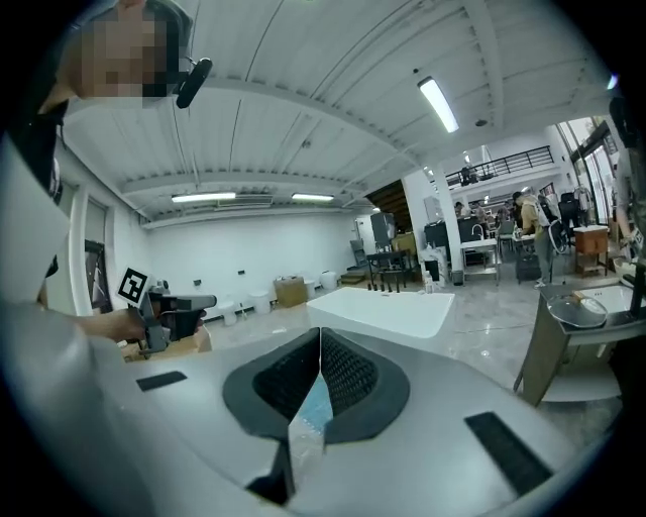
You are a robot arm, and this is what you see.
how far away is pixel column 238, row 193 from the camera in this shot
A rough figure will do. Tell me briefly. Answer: Roughly 10 feet.
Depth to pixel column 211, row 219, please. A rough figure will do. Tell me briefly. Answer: Looks like 11 feet.
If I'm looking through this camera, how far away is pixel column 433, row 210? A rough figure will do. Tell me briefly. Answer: The depth is 13 feet.
